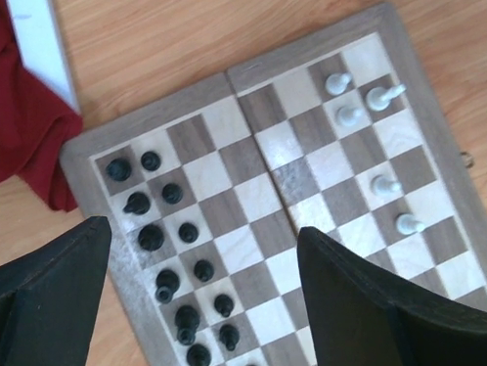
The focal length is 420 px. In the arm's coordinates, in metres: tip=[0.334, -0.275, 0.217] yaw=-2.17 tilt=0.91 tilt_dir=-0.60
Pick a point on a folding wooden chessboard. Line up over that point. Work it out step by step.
Folding wooden chessboard: pixel (273, 168)
Spot straight below the gripper: (203, 212)
Offset right in the image ~ 0.053 m
Offset up in the image ~ 0.034 m
Image right, in the arm's axes = (cos(yaw), sin(yaw)) = (cos(-2.17), sin(-2.17)) = (-0.564, -0.826)
Image up, in the arm's axes = (-sin(yaw), cos(yaw)) = (0.826, -0.564)
Move = offset right * image right + offset up * image up = 0.053 * (-0.564, -0.826) + 0.034 * (0.826, -0.564) = (-0.002, -0.063) m
Goal = tip + move = (0.334, -0.275) + (-0.002, -0.063) = (0.332, -0.338) m
Length of the move = sqrt((-0.002)**2 + (-0.063)**2) = 0.063 m
Already lined up (within 0.02 m)? 0.063 >= 0.02, so no
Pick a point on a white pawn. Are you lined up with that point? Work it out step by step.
White pawn: pixel (378, 96)
Spot straight below the gripper: (203, 212)
Offset right in the image ~ 0.128 m
Offset up in the image ~ 0.089 m
Image right, in the arm's axes = (cos(yaw), sin(yaw)) = (cos(-2.17), sin(-2.17)) = (-0.564, -0.826)
Image up, in the arm's axes = (-sin(yaw), cos(yaw)) = (0.826, -0.564)
Move = offset right * image right + offset up * image up = 0.128 * (-0.564, -0.826) + 0.089 * (0.826, -0.564) = (0.001, -0.156) m
Goal = tip + move = (0.334, -0.275) + (0.001, -0.156) = (0.335, -0.431) m
Length of the move = sqrt(0.001**2 + (-0.156)**2) = 0.156 m
Lined up (within 0.02 m)? 0.156 >= 0.02, so no
